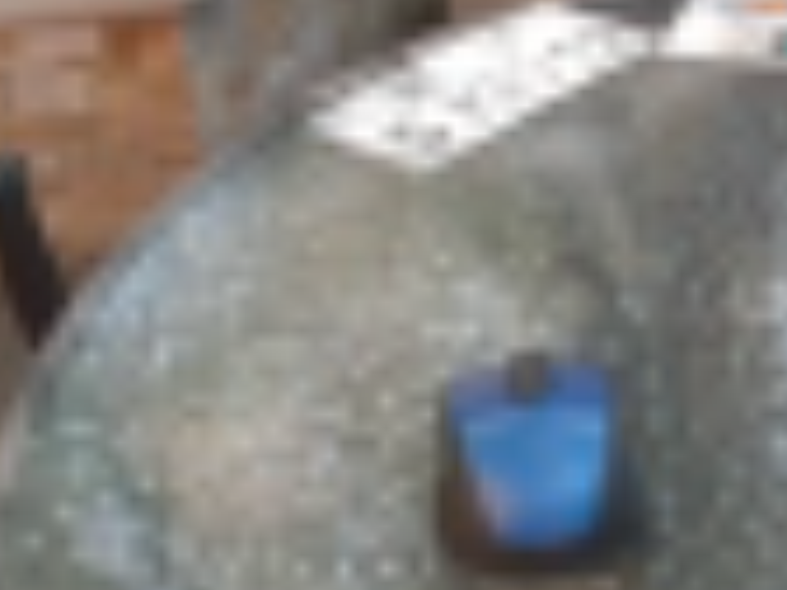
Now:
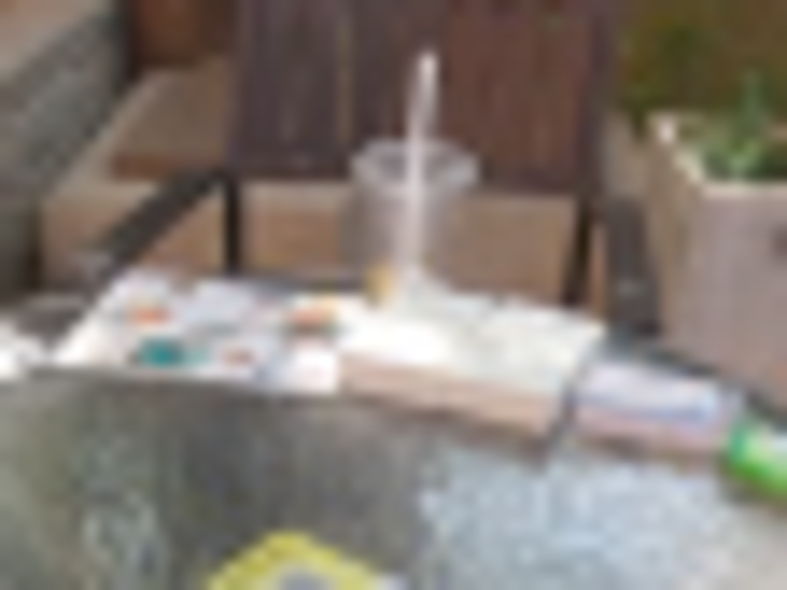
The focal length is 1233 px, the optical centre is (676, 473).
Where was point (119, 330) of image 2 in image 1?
[739, 19]
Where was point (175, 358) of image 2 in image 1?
out of view
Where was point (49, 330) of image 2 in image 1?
[640, 16]
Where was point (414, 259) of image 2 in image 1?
out of view
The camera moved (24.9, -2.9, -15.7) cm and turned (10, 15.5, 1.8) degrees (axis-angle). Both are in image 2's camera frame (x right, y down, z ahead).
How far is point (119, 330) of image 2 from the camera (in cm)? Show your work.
Match in image 1: (739, 19)
Lens distortion: too large to triangulate
Depth by eye ≈ 81.8 cm
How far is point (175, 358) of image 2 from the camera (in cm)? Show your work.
Match in image 1: out of view, so can't triangulate
Depth by eye ≈ 79.7 cm
